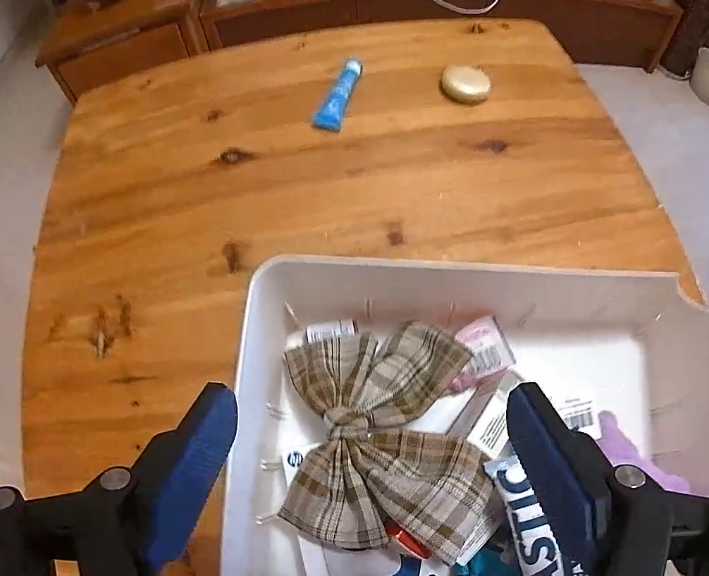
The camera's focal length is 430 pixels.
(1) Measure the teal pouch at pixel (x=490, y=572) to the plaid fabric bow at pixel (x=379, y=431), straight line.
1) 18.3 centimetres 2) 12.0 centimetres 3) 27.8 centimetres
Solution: 2) 12.0 centimetres
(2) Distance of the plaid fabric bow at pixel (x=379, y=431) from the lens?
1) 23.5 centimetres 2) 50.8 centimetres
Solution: 1) 23.5 centimetres
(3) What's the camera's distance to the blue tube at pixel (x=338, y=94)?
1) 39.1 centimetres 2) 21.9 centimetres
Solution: 1) 39.1 centimetres
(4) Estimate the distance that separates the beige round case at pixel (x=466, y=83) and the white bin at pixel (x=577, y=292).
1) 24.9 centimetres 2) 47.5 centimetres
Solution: 1) 24.9 centimetres
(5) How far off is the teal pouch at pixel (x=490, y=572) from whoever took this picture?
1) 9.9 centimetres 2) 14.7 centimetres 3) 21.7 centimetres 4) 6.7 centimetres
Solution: 3) 21.7 centimetres
